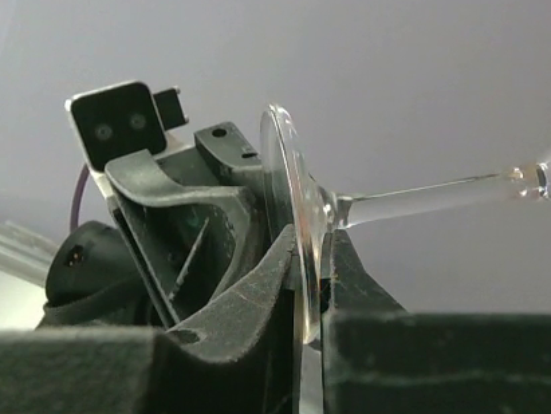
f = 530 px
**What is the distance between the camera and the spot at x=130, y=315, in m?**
The spot at x=130, y=315 sits about 0.314m away.

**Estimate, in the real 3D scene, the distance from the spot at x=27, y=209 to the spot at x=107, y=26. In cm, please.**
It's about 28.0cm.

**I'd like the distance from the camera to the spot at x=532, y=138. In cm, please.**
Approximately 59.7cm.

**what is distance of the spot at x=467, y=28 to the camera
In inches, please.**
It's roughly 21.9in from the lens.

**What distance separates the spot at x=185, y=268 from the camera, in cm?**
I'd say 22.9cm.

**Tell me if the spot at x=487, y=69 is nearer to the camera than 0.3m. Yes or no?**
no

